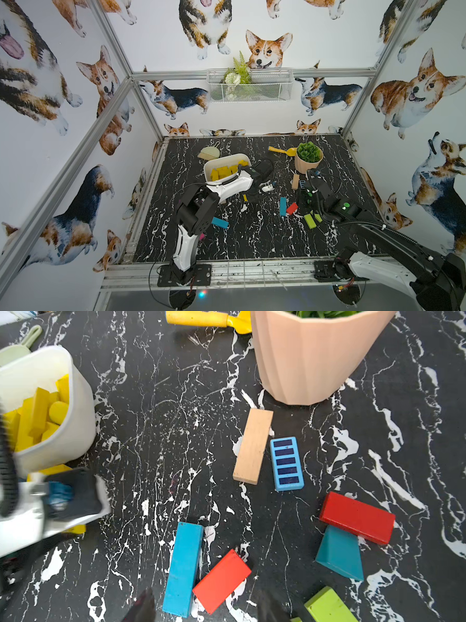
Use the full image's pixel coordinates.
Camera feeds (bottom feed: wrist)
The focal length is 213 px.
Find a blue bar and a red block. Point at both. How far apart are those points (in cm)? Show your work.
Blue bar: at (183, 568), depth ~ 23.4 cm
Red block: at (221, 582), depth ~ 22.2 cm
Offset across the image ~ 4.3 cm
Depth offset = 23.4 - 22.2 = 1.2 cm
Distance = sqrt(offset across the image**2 + depth offset**2) = sqrt(4.3**2 + 1.2**2) = 4.5 cm
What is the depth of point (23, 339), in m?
0.441
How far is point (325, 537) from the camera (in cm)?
22.0
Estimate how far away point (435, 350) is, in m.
0.261
